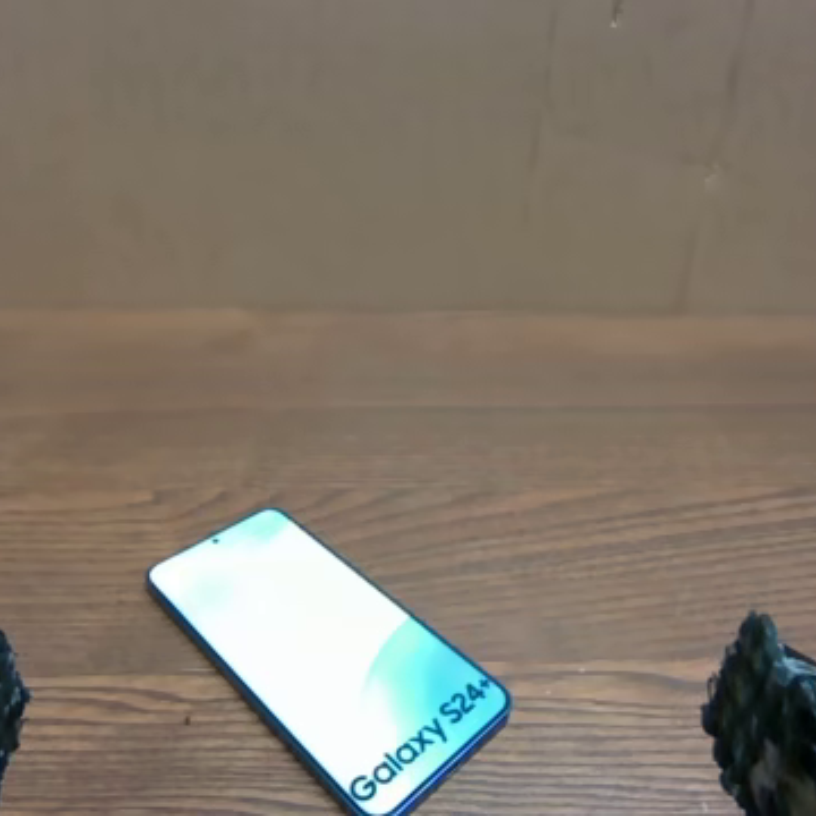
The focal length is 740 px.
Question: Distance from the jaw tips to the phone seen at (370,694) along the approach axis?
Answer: Around 5.1 inches.

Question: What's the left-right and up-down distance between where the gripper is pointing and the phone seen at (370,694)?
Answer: Left by 0.1 inches, down by 5.7 inches.

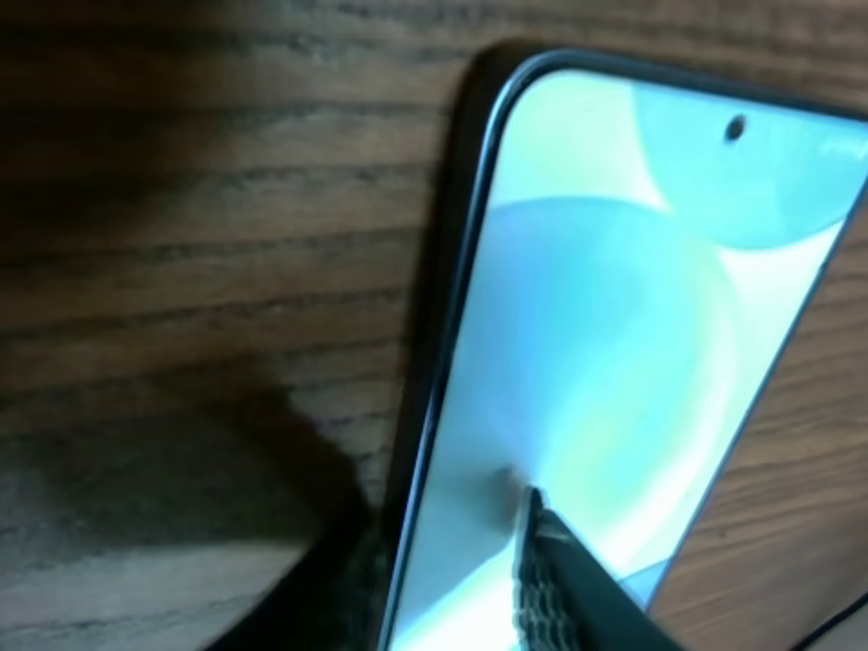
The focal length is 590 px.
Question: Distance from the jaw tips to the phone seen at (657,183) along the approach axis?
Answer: Around 0.3 inches.

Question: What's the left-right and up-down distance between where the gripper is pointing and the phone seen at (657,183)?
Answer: Right by 1.1 inches, up by 2.2 inches.

